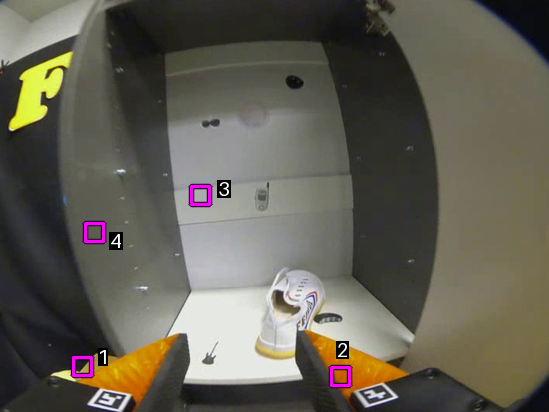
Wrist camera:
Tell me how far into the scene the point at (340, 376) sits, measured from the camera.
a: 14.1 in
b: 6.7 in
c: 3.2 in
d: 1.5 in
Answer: c
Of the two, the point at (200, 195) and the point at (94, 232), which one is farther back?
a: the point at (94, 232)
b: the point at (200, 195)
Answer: b
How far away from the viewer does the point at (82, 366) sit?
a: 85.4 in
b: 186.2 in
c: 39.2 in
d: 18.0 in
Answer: d
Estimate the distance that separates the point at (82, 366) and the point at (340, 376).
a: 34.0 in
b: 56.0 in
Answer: a
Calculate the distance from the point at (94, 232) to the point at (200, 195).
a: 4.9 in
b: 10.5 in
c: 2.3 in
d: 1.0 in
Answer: b
